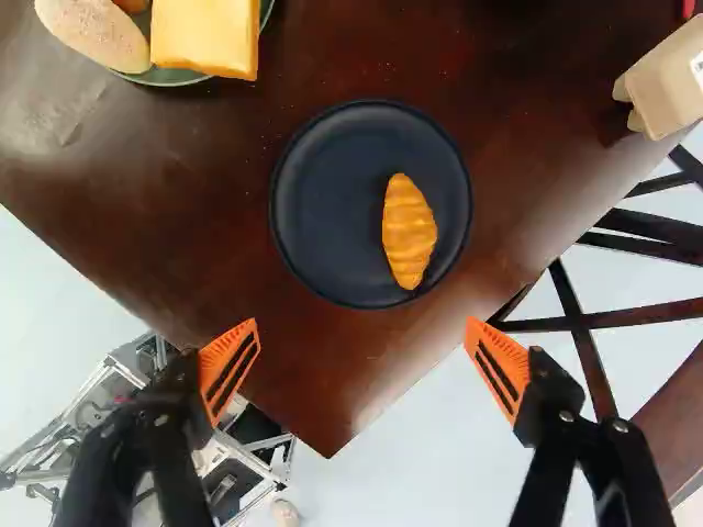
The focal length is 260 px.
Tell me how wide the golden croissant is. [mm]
Just about 66 mm.
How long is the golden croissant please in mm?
I'd say 138 mm.
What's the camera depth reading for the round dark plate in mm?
Looks like 348 mm.
